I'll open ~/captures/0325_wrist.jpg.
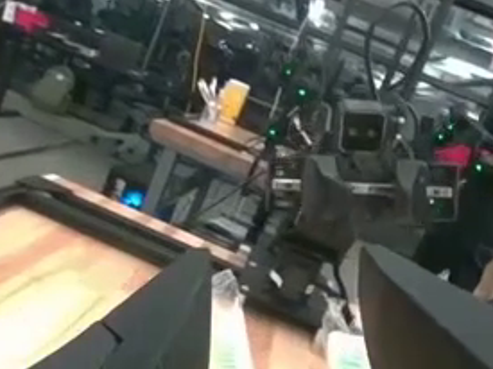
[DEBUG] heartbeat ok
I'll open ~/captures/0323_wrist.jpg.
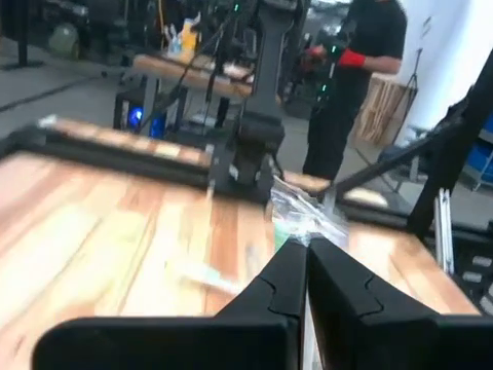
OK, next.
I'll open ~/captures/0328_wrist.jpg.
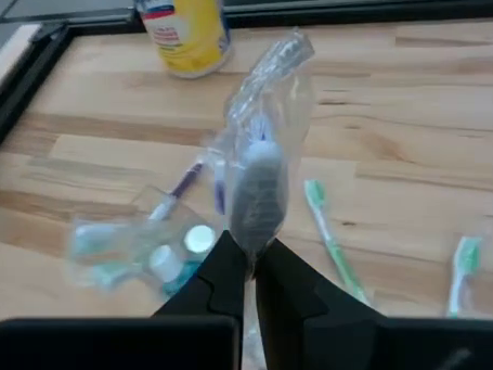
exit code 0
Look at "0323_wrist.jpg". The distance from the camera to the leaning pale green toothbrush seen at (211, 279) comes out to 1.3 ft.
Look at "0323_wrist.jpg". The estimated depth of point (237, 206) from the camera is 1.9 ft.
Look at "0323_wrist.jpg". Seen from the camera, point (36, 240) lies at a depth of 1.3 ft.
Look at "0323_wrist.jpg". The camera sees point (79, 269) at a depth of 1.2 ft.
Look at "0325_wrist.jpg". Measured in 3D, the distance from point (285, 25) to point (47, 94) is 7.0 ft.
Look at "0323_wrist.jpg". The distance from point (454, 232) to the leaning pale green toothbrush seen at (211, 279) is 1.8 ft.
